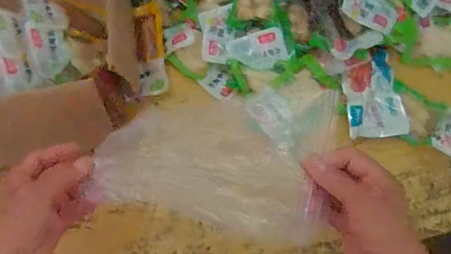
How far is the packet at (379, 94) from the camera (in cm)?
60.4
